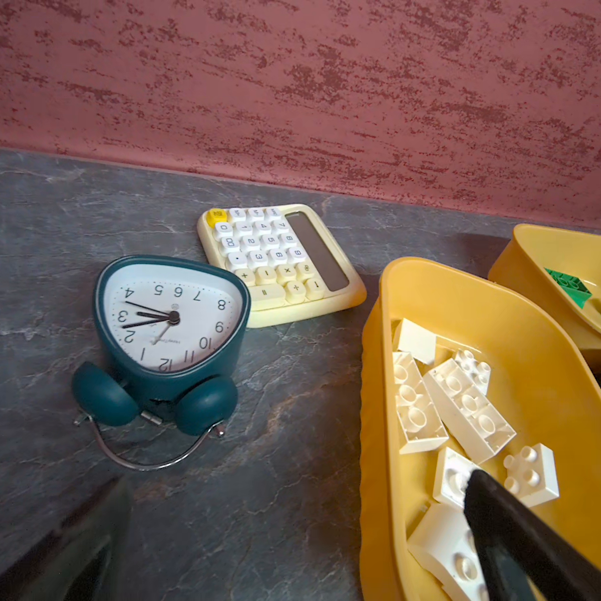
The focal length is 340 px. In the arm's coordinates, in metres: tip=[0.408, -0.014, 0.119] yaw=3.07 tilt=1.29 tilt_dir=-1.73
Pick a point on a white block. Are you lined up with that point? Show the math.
White block: pixel (531, 483)
Where the gripper would land, going straight down: (240, 566)
Gap right in the picture ≈ 0.179 m
Gap up in the picture ≈ 0.044 m
Picture right, in the arm's axes = (cos(yaw), sin(yaw)) = (cos(3.07), sin(3.07)) = (-0.997, 0.072)
Picture up, in the arm's axes = (-sin(yaw), cos(yaw)) = (-0.072, -0.997)
Move = gap right × picture right + gap up × picture up = 0.179 × (-0.997, 0.072) + 0.044 × (-0.072, -0.997) = (-0.182, -0.031) m
Target = tip + move = (0.408, -0.014) + (-0.182, -0.031) = (0.226, -0.045) m
Distance to move = √((-0.182)² + (-0.031)²) = 0.185 m
Lined up (within 0.02 m)? 0.185 ≥ 0.02, so no
